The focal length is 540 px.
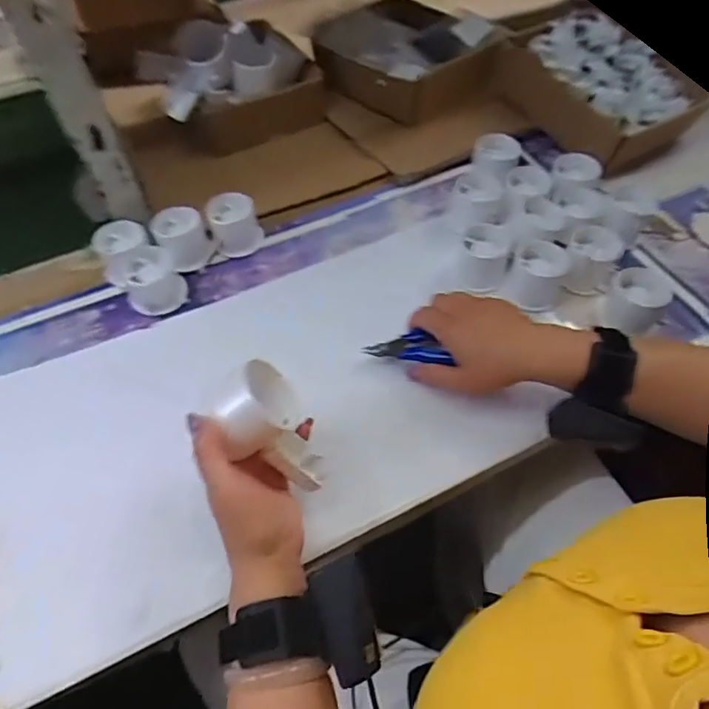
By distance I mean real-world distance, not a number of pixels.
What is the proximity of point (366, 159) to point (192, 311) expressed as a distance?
339 millimetres

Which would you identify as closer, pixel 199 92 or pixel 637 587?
pixel 637 587

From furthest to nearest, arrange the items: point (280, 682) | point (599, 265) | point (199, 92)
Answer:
point (199, 92), point (599, 265), point (280, 682)

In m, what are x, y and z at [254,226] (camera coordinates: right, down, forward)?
(-0.117, -0.149, 0.628)

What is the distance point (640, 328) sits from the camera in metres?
0.531

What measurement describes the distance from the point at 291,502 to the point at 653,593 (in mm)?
252

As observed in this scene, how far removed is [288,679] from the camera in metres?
0.329

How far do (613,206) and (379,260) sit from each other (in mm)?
259

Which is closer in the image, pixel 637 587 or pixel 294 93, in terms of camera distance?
pixel 637 587

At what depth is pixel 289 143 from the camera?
74.4 centimetres

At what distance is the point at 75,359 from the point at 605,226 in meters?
0.559

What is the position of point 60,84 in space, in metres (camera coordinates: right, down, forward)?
(-0.257, -0.236, 0.473)

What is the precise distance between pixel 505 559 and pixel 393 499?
0.502 feet

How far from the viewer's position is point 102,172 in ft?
1.790

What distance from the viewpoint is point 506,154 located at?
2.107ft

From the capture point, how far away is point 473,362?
48.2 cm

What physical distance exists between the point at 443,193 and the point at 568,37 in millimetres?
286

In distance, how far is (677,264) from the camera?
1.974 ft

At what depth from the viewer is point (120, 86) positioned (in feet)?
2.812

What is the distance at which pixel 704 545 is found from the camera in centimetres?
27.8

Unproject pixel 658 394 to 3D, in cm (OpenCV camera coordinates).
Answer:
(24.7, 3.3, 43.9)

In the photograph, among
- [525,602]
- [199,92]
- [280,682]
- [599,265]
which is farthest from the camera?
[199,92]

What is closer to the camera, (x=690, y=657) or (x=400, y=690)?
(x=690, y=657)
